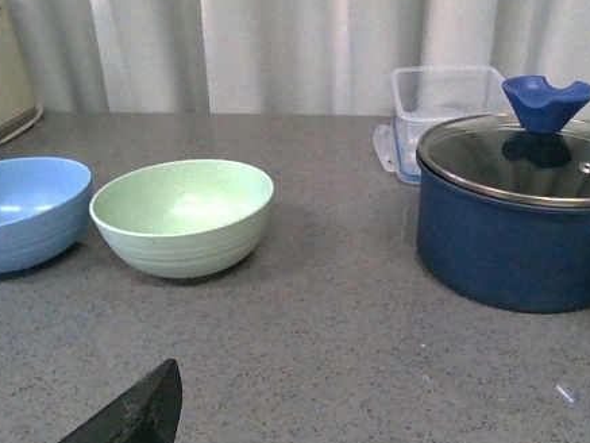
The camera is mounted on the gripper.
Q: Point to a green bowl, then give the depth in m.
A: 184,214, 0.461 metres
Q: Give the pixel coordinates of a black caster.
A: No black caster visible
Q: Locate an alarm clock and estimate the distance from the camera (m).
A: Not visible
Q: Estimate how much forward motion is left before the fingertips draw level with the dark navy pot.
A: 0.215 metres
